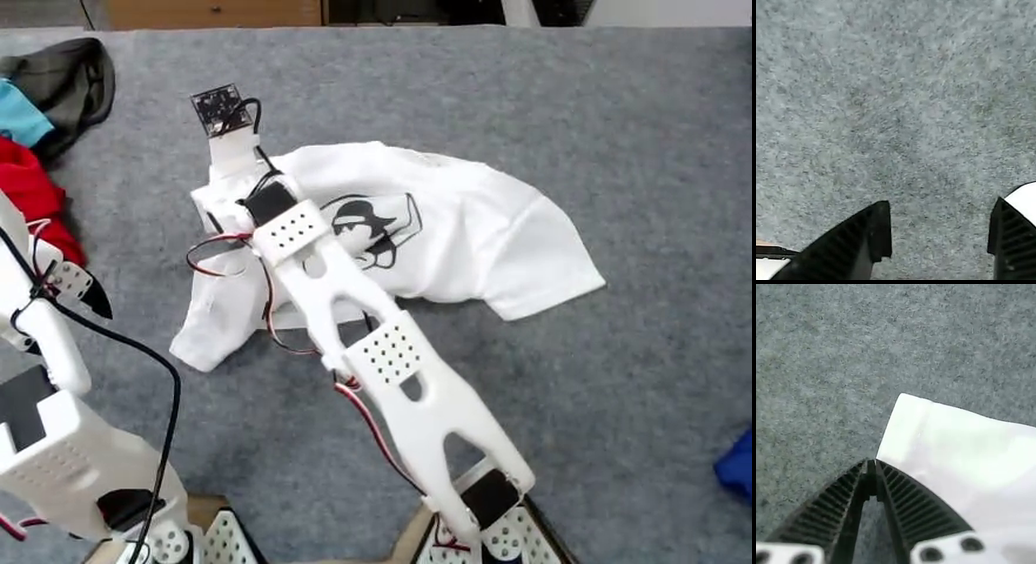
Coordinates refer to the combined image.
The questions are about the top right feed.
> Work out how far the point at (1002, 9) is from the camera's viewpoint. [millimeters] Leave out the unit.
141
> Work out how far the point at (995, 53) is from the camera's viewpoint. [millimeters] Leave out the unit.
151
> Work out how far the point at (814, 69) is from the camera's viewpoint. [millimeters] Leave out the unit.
165
